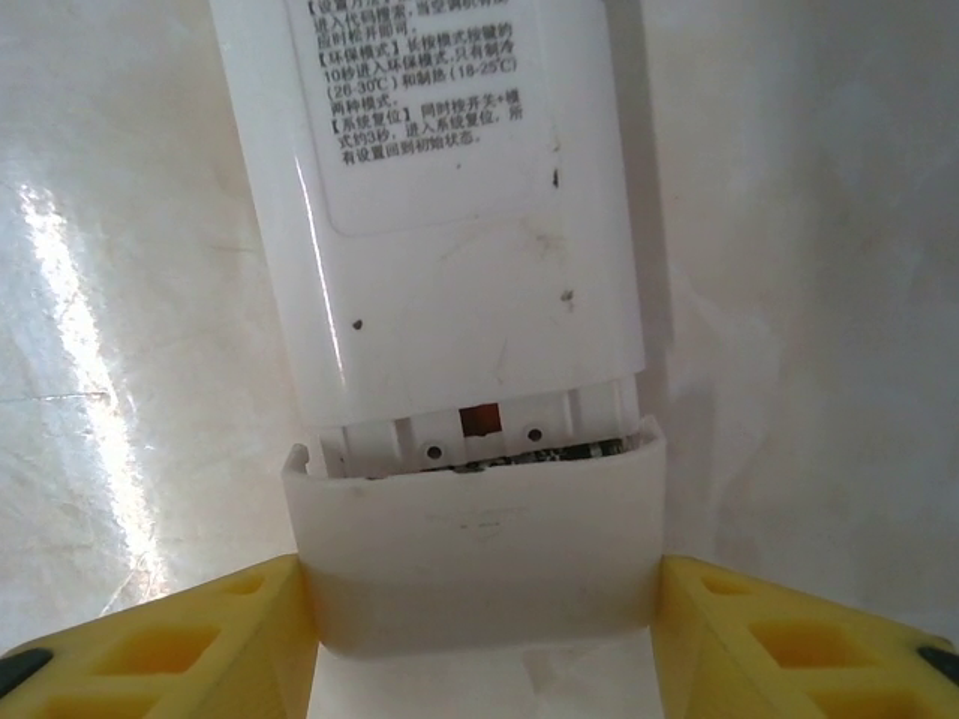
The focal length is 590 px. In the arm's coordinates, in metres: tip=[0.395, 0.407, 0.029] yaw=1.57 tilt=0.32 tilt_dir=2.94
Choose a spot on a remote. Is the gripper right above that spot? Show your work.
Remote: at (465, 225)
Going straight down, the gripper lands at: (483, 588)
Gap right in the picture: about -0.003 m
Gap up in the picture: about 0.056 m
Picture right, in the arm's axes = (cos(yaw), sin(yaw)) = (cos(1.57), sin(1.57)) = (0.001, 1.000)
Picture up, in the arm's axes = (-sin(yaw), cos(yaw)) = (-1.000, 0.001)
Move = gap right * picture right + gap up * picture up = -0.003 * (0.001, 1.000) + 0.056 * (-1.000, 0.001) = (-0.056, -0.003) m
Goal = tip + move = (0.395, 0.407) + (-0.056, -0.003) = (0.339, 0.404) m
Length of the move = sqrt((-0.056)^2 + (-0.003)^2) = 0.056 m
Lined up (within 0.02 m)? 0.056 >= 0.02, so no
